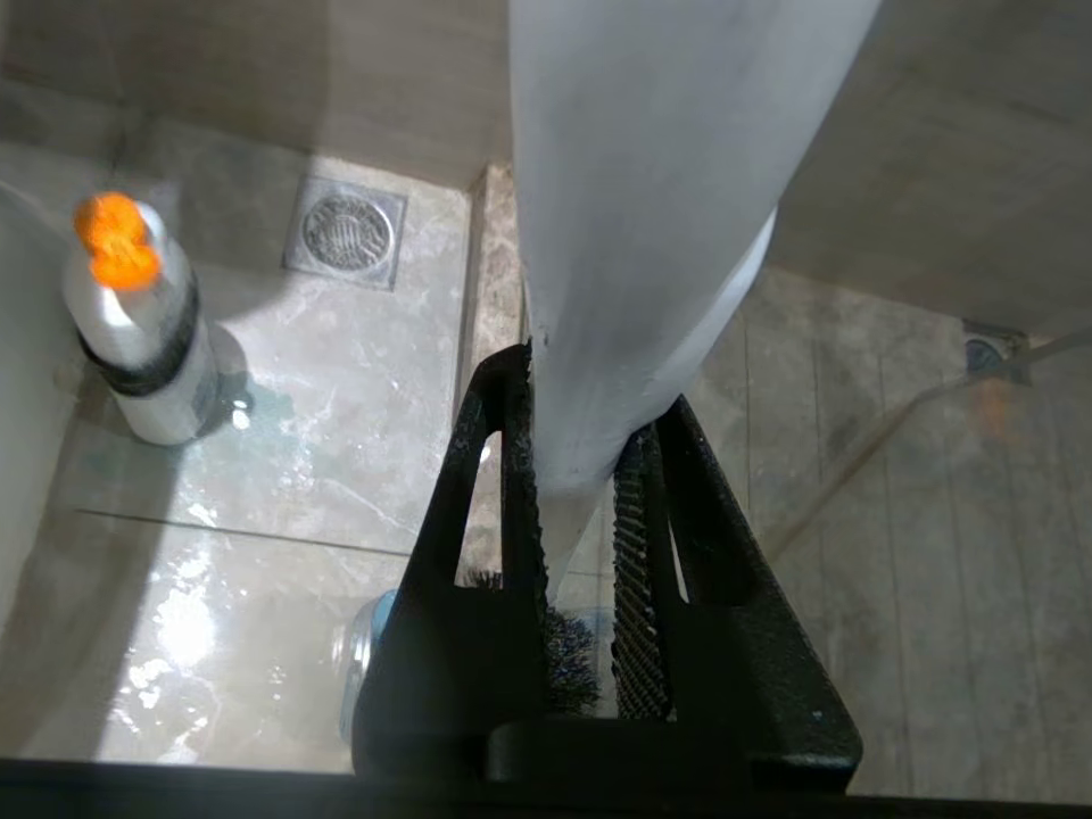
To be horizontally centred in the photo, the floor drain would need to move right.
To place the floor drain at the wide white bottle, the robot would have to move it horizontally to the left in the image.
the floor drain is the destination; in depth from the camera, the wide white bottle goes farther
